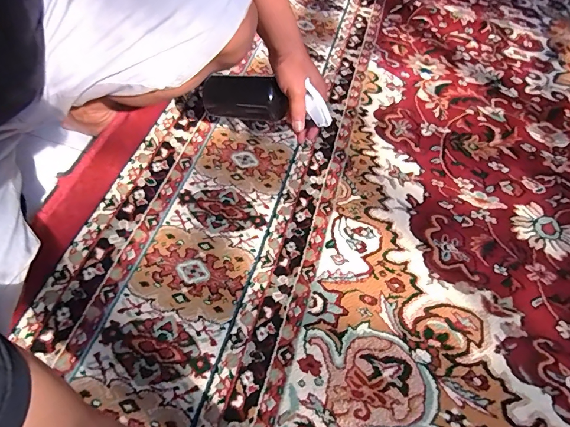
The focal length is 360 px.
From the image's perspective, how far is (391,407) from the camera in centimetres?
51.2

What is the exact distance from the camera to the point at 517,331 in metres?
0.591

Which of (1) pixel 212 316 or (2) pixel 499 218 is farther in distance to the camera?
(2) pixel 499 218

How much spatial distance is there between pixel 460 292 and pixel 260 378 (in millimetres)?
362

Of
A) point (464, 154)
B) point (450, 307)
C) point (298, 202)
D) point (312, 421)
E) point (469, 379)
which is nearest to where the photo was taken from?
point (312, 421)

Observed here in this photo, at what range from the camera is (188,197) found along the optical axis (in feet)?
2.150

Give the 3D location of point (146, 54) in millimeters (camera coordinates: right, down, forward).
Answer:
(-154, -177, 396)

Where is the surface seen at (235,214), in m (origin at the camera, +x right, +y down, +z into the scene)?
(-0.089, 0.002, 0.648)

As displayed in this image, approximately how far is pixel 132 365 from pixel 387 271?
0.425m

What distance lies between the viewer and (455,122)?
85.5 centimetres

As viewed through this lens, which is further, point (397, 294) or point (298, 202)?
point (298, 202)

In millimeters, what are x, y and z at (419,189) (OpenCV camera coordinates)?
(267, -48, 728)

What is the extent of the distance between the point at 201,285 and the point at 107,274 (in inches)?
5.76

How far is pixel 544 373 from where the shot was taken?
1.840 ft

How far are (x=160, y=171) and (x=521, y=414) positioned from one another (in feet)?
2.272

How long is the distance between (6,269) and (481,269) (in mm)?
674

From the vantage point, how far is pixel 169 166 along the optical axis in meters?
0.674

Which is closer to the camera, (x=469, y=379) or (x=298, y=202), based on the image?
(x=469, y=379)

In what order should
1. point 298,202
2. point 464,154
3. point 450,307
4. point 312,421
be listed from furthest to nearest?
point 464,154
point 298,202
point 450,307
point 312,421

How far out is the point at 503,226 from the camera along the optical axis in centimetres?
70.3

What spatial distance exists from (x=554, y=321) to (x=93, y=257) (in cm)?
75.5

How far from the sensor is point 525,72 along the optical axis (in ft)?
3.265

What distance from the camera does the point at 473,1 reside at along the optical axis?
117.9cm
